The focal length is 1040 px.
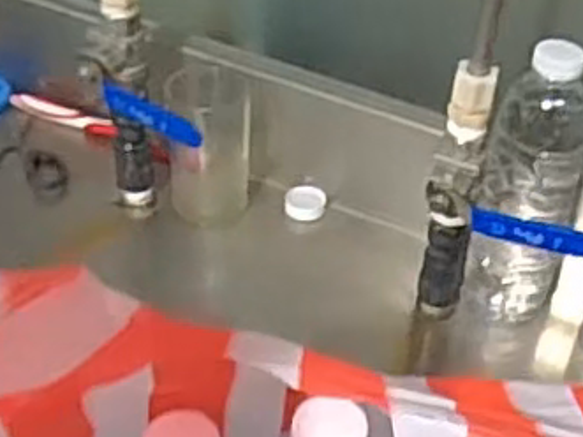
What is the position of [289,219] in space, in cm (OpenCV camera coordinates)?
(-0.1, 0.1, 83.3)

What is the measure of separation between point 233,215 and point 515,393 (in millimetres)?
430

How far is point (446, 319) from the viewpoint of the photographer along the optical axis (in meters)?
0.762

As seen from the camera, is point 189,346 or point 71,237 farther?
point 71,237

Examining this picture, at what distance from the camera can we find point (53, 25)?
2.928ft

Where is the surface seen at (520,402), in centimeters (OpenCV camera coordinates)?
(9.4, 7.5, 41.9)

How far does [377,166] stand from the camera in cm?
82.5

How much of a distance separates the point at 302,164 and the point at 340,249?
2.93 inches

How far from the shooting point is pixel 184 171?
80.3 centimetres

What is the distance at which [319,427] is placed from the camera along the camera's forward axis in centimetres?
41.7

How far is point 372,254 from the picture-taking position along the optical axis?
0.838m

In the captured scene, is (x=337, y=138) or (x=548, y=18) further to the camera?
(x=337, y=138)

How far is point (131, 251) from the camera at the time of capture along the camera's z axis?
0.857 m

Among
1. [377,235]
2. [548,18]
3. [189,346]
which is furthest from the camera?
[377,235]

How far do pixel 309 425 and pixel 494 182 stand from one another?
0.316 metres

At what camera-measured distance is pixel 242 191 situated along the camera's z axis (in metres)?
0.806

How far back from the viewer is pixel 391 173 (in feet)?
2.699

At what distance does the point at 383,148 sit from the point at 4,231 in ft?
0.999

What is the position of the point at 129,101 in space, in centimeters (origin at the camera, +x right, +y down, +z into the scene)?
(-10.4, -7.6, 69.3)

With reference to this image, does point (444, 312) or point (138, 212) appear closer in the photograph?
point (444, 312)

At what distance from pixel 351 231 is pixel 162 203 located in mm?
149

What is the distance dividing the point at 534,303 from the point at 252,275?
0.246 m

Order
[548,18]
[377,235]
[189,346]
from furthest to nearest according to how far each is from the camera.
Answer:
[377,235] → [548,18] → [189,346]
